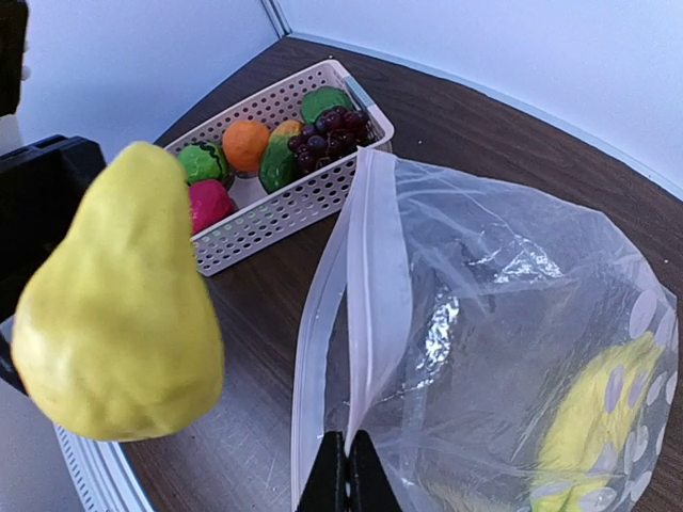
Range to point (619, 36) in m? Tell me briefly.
The range from the camera to point (619, 36) is 0.268 metres.
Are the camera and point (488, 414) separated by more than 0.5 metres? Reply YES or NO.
NO
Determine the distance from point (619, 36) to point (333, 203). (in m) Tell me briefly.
The Euclidean distance from point (619, 36) to point (333, 203) measures 0.391 metres.
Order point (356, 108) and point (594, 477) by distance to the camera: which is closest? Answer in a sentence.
Looking at point (356, 108) and point (594, 477), the camera sits closer to point (594, 477).
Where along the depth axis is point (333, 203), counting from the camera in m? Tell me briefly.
The z-distance from the camera to point (333, 203) is 0.414 metres.
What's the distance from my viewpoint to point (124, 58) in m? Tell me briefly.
By my estimate, point (124, 58) is 0.545 metres from the camera.
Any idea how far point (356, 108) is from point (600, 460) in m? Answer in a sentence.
Measured point to point, point (356, 108) and point (600, 460) are 0.470 metres apart.
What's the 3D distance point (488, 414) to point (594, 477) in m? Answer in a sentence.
The real-world distance between point (488, 414) and point (594, 477) is approximately 0.112 metres.
